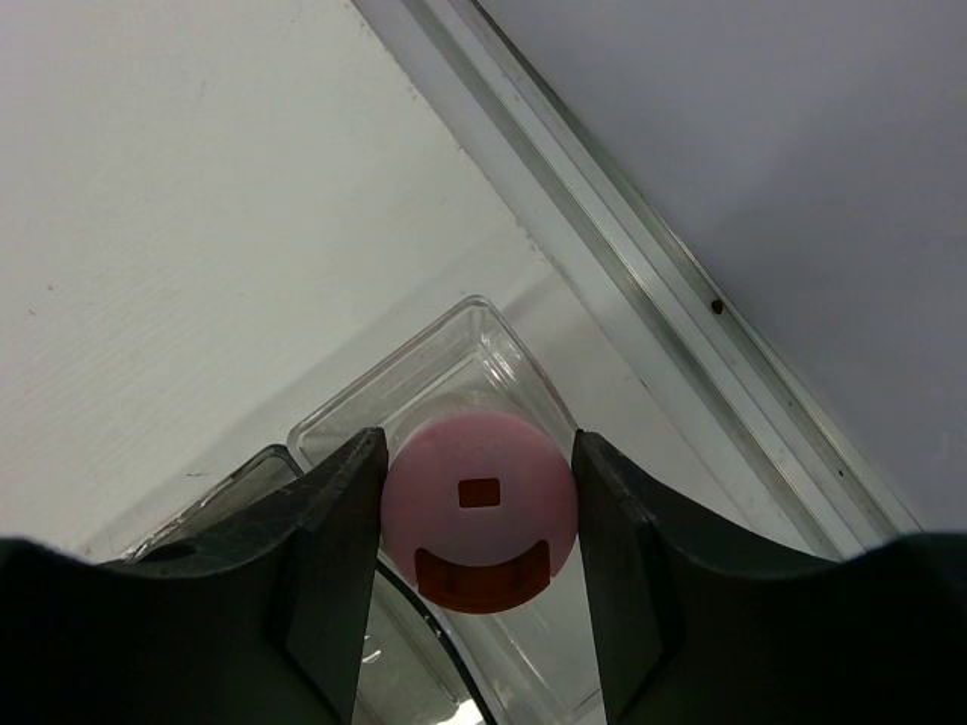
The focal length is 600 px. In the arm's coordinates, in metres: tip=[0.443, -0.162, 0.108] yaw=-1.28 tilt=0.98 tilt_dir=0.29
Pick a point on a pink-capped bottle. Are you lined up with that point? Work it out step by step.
Pink-capped bottle: at (481, 506)
Spot straight below the gripper: (478, 443)
Error right in the image ≈ 0.001 m
Error up in the image ≈ -0.013 m
Image right, in the arm's axes = (cos(yaw), sin(yaw)) = (cos(-1.28), sin(-1.28)) = (0.287, -0.958)
Image up, in the arm's axes = (-sin(yaw), cos(yaw)) = (0.958, 0.287)
Move = error right × image right + error up × image up = 0.001 × (0.287, -0.958) + (-0.013) × (0.958, 0.287) = (-0.012, -0.005) m
Target = tip + move = (0.443, -0.162) + (-0.012, -0.005) = (0.431, -0.167) m
Length of the move = √((-0.012)² + (-0.005)²) = 0.013 m
Lined up (within 0.02 m)? 0.013 < 0.02, so yes
